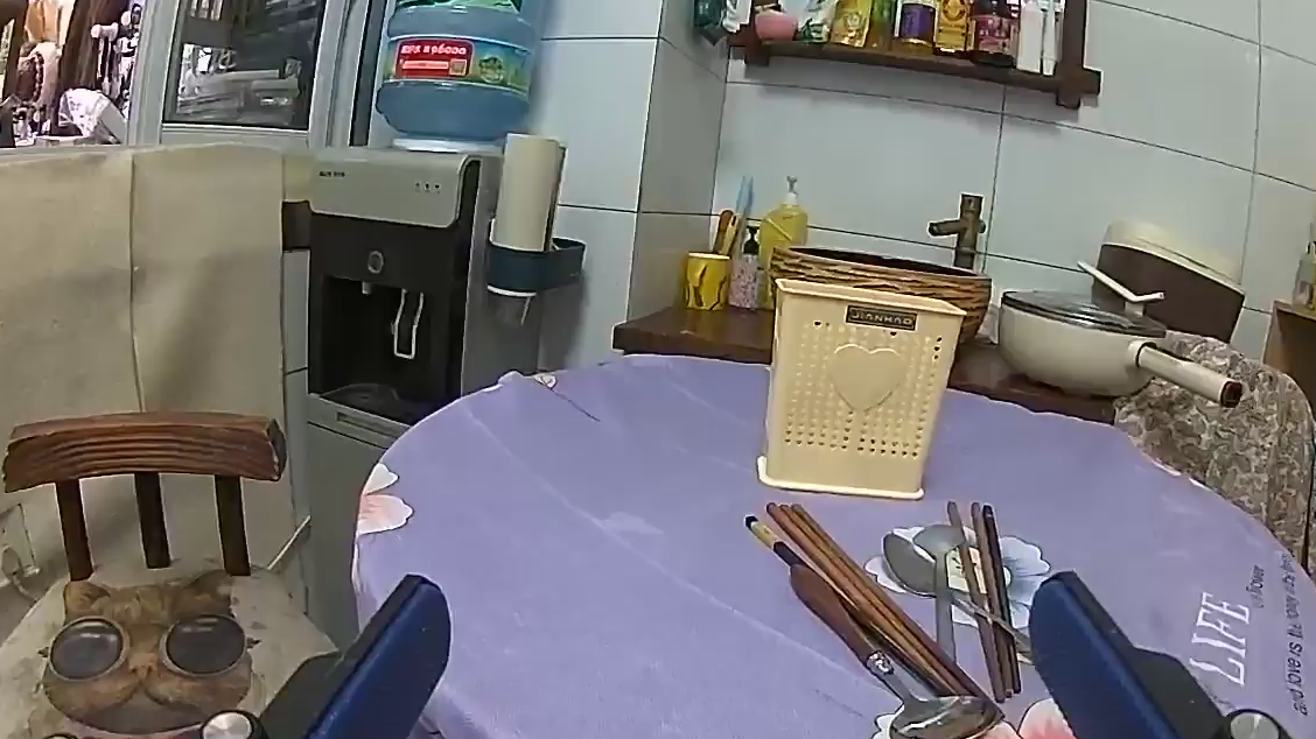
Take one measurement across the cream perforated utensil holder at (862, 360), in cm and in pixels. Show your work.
Actual size ~ 13.2 cm
Edges: (770, 382), (940, 399)
Size in pixels = sqrt((940 - 770)**2 + (399 - 382)**2) = 171 px
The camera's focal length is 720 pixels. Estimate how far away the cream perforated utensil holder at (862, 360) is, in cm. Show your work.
Distance from the camera = focal length * actual size / size in pixels = 720 * 13.2 / 171 = 55.6 cm
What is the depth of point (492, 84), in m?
0.99
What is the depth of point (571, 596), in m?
0.36
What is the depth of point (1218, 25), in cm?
116.4
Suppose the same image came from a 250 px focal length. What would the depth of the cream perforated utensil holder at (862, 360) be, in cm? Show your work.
Distance from the camera = focal length * actual size / size in pixels = 250 * 13.2 / 171 = 19.3 cm
